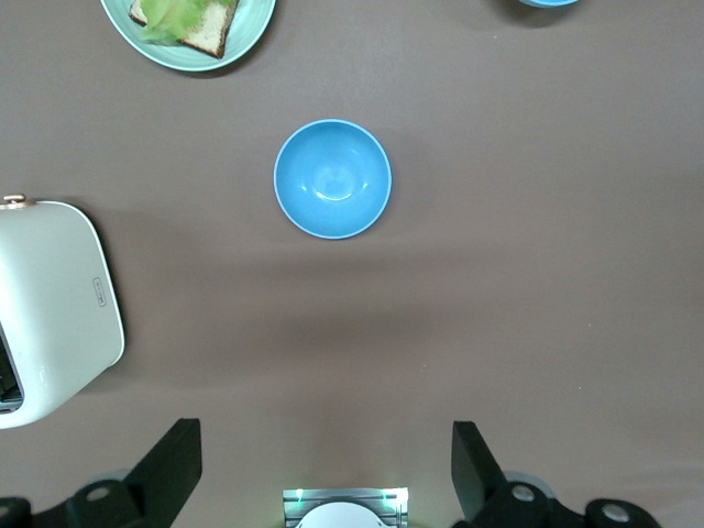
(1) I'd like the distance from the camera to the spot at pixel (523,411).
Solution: Measured from the camera, the spot at pixel (523,411) is 63 cm away.
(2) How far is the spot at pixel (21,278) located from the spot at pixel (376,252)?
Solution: The segment joining the spot at pixel (21,278) and the spot at pixel (376,252) has a length of 39 cm.
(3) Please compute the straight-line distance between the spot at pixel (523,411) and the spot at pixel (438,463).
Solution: Taking depth into account, the spot at pixel (523,411) and the spot at pixel (438,463) are 15 cm apart.
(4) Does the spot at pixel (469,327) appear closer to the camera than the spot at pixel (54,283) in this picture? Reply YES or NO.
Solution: NO
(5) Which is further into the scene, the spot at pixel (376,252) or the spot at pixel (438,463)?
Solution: Comparing the spot at pixel (376,252) with the spot at pixel (438,463), the object at greater depth is the spot at pixel (438,463).
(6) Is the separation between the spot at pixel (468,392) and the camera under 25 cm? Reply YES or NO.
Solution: NO
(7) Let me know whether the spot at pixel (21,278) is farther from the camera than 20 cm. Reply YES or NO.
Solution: YES
